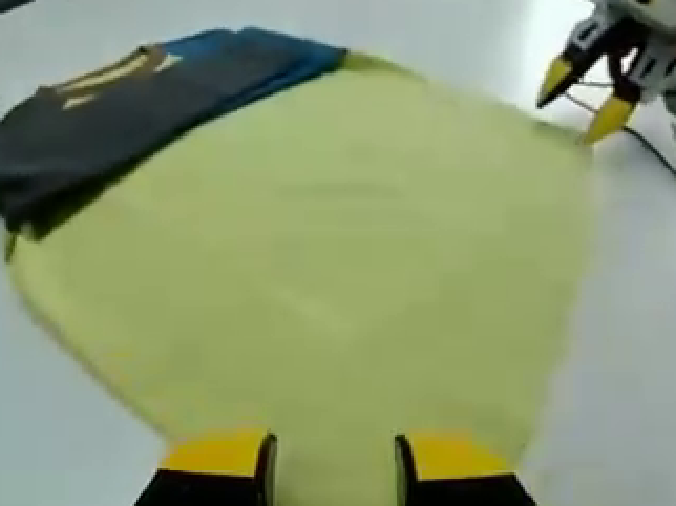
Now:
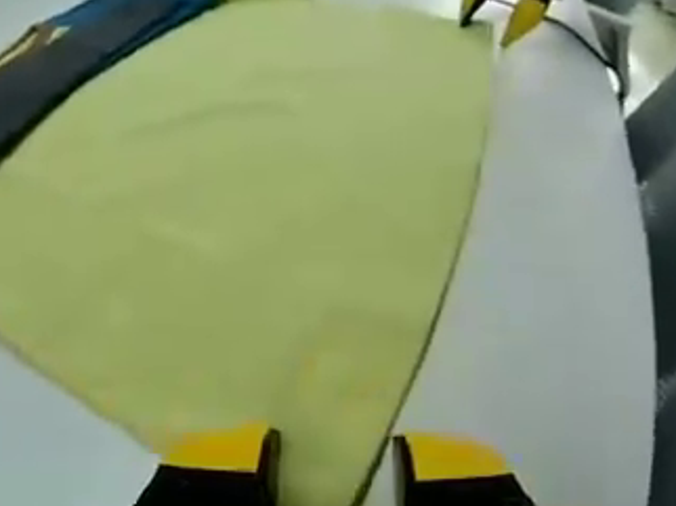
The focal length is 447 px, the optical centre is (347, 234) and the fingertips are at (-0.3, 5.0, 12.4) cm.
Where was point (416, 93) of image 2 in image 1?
[517, 196]
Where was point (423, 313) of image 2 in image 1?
[519, 417]
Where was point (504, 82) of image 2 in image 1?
[590, 192]
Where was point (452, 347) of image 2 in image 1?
[540, 450]
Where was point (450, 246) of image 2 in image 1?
[545, 359]
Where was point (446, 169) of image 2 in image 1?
[540, 276]
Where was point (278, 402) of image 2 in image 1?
[359, 468]
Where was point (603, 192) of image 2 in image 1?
[673, 318]
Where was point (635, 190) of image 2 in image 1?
out of view
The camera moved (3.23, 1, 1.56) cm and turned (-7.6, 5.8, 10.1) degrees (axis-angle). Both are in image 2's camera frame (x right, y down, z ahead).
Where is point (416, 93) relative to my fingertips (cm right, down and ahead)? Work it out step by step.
Same point in image 1: (517, 196)
Lens distortion: too large to triangulate
Depth ≈ 25.7 cm
Right of the camera ≈ 4.2 cm
Down from the camera ≈ -8.5 cm
Offset = (right, down, depth) - fingertips = (4.2, -8.5, 25.7) - (-0.3, 5.0, 12.4) = (4.5, -13.5, 13.3) cm
Would the fingertips close on that exact spot? no
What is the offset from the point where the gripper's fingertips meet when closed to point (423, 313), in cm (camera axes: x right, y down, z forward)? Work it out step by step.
Same point in image 1: (519, 417)
Lens distortion: too large to triangulate
Depth ≈ 15.6 cm
Right of the camera = (x - centre x) × depth / focal length = (423 - 347) × 15.6 / 447 = 2.7 cm
Down from the camera = (y - centre y) × depth / focal length = (313 - 234) × 15.6 / 447 = 2.8 cm
Offset = (right, down, depth) - fingertips = (2.7, 2.8, 15.6) - (-0.3, 5.0, 12.4) = (3.0, -2.2, 3.2) cm
Would the fingertips close on that exact spot? no
